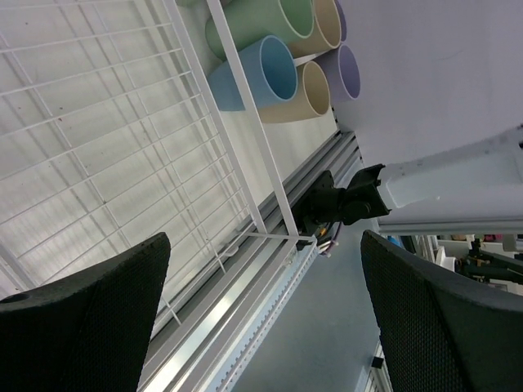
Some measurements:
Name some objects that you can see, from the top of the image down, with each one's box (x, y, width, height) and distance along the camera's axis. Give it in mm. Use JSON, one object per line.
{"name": "green plastic cup", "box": [205, 0, 109, 60], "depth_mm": 382}
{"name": "beige plastic cup", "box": [288, 0, 54, 58], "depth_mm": 489}
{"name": "white wire rack", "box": [0, 0, 265, 327], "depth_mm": 319}
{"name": "blue plastic cup", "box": [208, 36, 89, 75], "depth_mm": 421}
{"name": "purple plastic cup", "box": [315, 42, 45, 63], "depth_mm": 472}
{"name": "beige plastic cup", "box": [258, 61, 72, 62], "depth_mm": 487}

